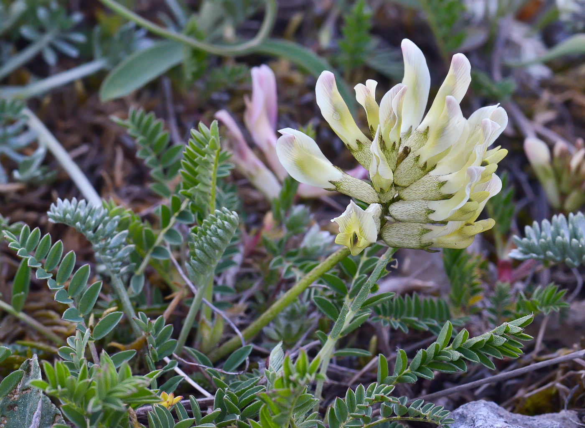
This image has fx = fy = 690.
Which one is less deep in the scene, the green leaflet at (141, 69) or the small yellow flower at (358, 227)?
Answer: The small yellow flower
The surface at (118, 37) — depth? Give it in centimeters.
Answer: Roughly 25 cm
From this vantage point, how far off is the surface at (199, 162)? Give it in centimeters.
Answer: Roughly 16 cm
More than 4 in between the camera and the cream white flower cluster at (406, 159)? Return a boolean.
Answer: True
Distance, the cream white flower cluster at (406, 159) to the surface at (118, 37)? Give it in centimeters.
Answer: Roughly 15 cm
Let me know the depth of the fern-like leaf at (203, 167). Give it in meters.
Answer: Roughly 0.16 m
